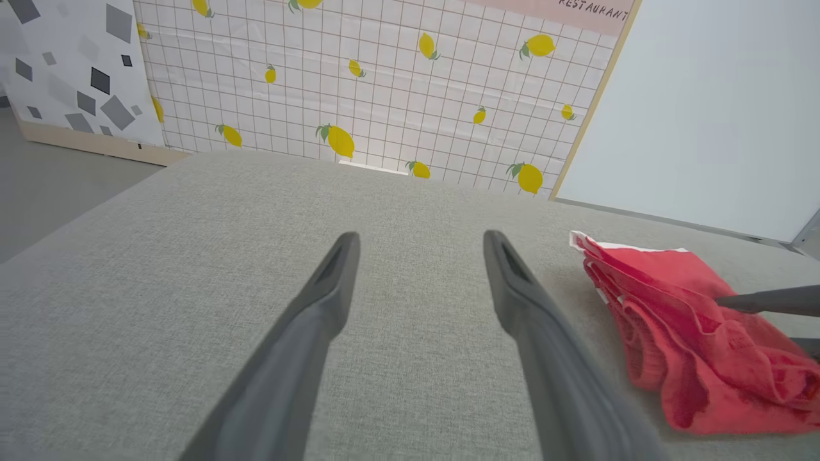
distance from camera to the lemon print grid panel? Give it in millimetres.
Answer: roughly 839 mm
